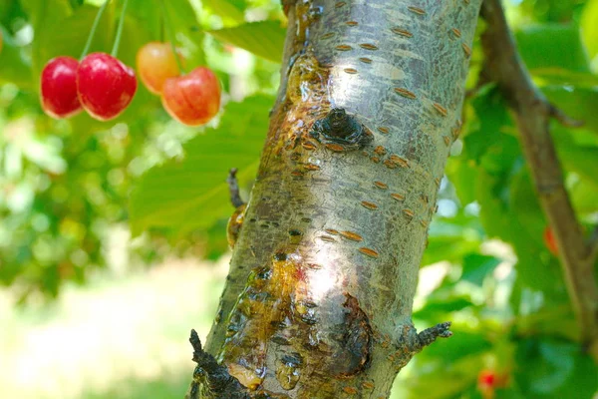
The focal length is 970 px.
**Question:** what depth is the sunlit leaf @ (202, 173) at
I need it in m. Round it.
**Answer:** 0.38 m

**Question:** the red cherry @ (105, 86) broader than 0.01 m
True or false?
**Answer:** true

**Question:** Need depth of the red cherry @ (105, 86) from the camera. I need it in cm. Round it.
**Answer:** 34 cm

